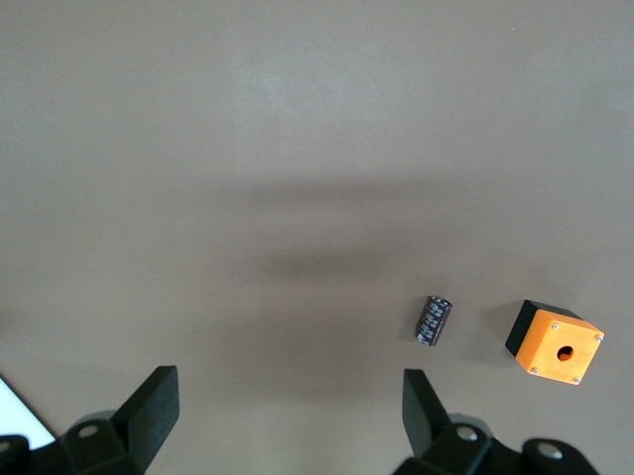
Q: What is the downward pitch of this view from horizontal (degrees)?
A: 75 deg
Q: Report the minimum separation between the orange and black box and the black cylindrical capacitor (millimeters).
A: 98 millimetres
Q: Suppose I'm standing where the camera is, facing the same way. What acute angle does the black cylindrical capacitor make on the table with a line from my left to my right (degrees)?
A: 69 deg
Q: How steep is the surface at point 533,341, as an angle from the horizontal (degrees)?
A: 88 deg
